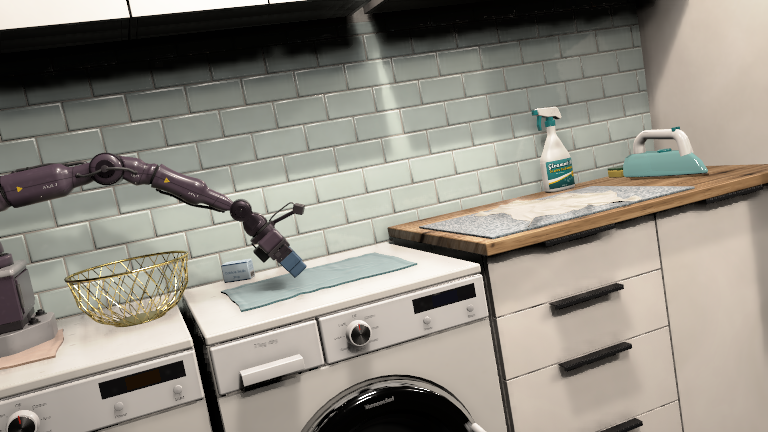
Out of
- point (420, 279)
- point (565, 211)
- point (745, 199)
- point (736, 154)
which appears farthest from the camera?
point (736, 154)

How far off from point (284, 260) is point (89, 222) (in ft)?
1.893

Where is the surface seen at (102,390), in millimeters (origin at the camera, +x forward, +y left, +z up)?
(1207, 509, -316)

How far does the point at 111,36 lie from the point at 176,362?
0.877 m

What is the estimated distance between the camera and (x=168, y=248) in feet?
5.876

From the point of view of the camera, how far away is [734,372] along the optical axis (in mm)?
1790

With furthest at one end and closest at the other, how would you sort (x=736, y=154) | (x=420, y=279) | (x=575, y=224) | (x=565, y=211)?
(x=736, y=154) > (x=565, y=211) > (x=575, y=224) > (x=420, y=279)

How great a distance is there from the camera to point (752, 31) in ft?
6.346

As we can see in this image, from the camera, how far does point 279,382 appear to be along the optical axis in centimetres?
130.9

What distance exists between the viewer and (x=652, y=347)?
1683mm

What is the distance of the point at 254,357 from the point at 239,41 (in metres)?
0.943

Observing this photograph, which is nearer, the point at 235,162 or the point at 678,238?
the point at 678,238

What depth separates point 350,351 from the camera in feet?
4.448

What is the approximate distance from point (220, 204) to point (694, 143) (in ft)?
5.176

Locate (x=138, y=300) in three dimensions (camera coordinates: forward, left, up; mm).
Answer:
(1771, 652, -224)

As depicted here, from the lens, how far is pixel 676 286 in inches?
67.05

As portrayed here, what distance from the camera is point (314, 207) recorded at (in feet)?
6.340

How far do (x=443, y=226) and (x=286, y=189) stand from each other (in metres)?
0.465

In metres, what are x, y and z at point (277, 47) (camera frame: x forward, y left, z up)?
(1.873, 0.299, 0.473)

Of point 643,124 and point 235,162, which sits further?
point 643,124

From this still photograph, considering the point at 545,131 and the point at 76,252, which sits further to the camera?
the point at 545,131

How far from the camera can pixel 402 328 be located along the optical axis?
1395 mm

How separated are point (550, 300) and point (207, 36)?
3.717 feet
